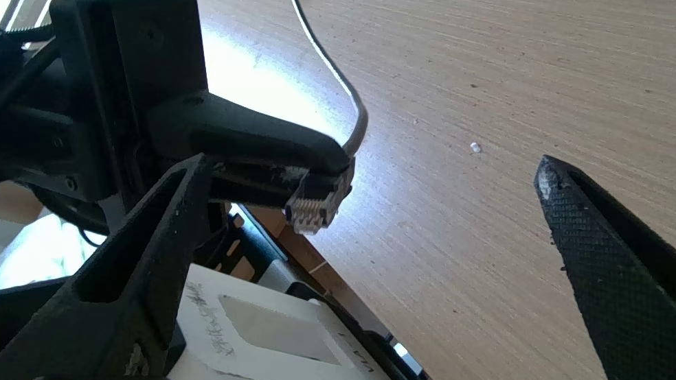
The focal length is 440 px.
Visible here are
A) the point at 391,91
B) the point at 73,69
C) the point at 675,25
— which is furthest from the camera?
the point at 391,91

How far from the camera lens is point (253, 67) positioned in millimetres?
732

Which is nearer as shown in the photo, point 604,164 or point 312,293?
point 604,164

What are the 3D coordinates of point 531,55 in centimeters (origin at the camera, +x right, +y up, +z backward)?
(16.1, 11.2, -36.7)

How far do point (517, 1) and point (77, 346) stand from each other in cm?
42.0

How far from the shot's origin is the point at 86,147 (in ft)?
0.509

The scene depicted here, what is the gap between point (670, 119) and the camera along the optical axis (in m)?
0.289

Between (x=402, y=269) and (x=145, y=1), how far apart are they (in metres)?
0.317

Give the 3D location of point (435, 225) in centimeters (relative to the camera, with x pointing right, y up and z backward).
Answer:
(8.7, -3.1, -39.5)

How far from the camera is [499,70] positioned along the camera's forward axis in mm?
384

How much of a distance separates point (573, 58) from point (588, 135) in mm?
65

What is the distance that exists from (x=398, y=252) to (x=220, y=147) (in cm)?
29.4

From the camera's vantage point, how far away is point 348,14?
0.573 metres

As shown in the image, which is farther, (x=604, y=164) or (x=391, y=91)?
(x=391, y=91)

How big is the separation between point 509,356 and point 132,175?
0.927 feet

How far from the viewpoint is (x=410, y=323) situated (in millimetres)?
386

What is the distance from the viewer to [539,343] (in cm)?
30.9

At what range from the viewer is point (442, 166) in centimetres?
40.5

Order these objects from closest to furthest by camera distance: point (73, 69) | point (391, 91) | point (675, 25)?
point (73, 69), point (675, 25), point (391, 91)

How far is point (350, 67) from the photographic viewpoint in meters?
0.540

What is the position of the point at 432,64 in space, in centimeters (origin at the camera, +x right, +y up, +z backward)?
(9.4, 12.5, -44.0)

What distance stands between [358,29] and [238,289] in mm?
343

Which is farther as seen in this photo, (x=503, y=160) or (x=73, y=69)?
(x=503, y=160)
